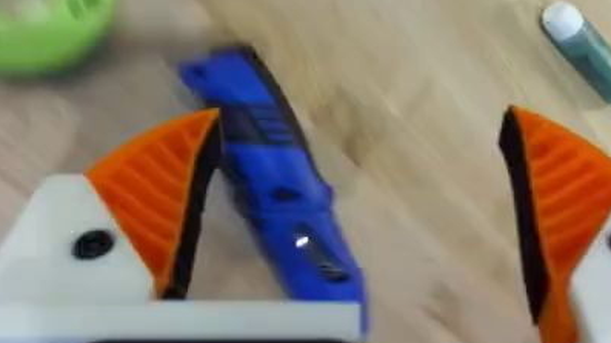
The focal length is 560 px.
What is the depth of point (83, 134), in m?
0.304
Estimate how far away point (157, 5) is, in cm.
31.6
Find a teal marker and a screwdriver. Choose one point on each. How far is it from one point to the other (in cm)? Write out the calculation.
Teal marker: pixel (591, 56), depth ≈ 47.6 cm
Screwdriver: pixel (273, 186), depth ≈ 32.3 cm
Offset in the image plane ≈ 26.3 cm
Depth offset = 47.6 − 32.3 = 15.3 cm
Straight-line distance = √(offset in the image plane² + depth offset²) = √(26.3² + 15.3²) = 30.4 cm
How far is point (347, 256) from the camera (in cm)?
35.0
